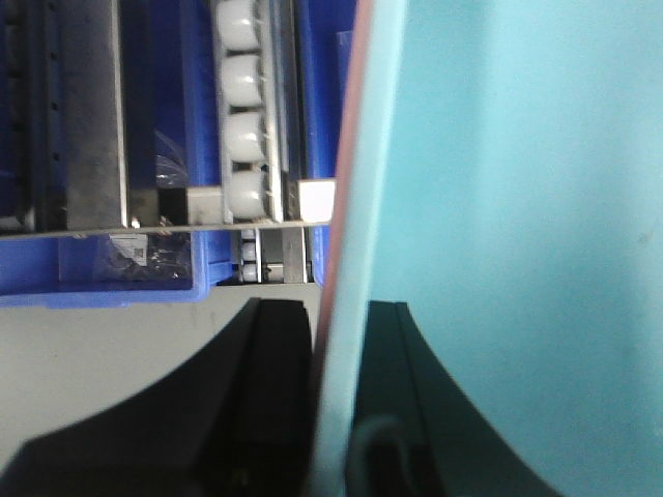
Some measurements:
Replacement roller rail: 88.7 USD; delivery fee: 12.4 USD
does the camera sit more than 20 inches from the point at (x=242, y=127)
No.
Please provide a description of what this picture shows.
The picture shows a large, smooth, light blue object close to the camera between dark gripper fingers, with blue bins and a metal rail of white rounded pieces above a grey surface.
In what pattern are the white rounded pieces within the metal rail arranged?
A single straight row
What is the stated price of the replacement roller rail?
88.7 USD
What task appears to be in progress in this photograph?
A black gripper appears to be holding a light blue object near a rack of blue bins.
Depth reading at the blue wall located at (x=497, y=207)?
6.7 inches.
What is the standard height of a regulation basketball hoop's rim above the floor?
The rim of a regulation basketball hoop stands 10 feet, or about 3.05 metres, above the floor.
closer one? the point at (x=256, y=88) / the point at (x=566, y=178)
The point at (x=566, y=178).
